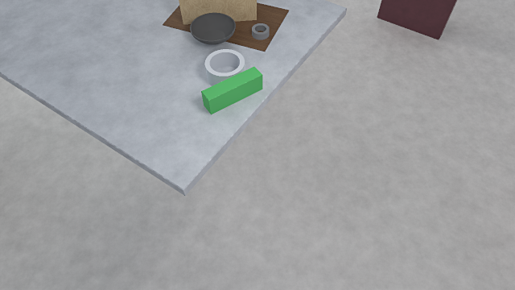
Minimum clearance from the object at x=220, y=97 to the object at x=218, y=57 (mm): 6
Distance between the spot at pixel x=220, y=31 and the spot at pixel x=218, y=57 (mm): 146
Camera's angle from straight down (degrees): 36
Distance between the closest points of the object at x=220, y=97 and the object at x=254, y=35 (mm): 160
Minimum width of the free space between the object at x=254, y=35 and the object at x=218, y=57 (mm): 115
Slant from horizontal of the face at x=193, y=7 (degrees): 90
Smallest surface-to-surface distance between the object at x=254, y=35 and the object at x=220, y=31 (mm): 47
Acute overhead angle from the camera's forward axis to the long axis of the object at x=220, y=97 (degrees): 57
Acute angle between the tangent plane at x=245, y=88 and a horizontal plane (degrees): 89
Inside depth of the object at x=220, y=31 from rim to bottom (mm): 33
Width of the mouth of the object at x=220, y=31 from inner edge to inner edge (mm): 120
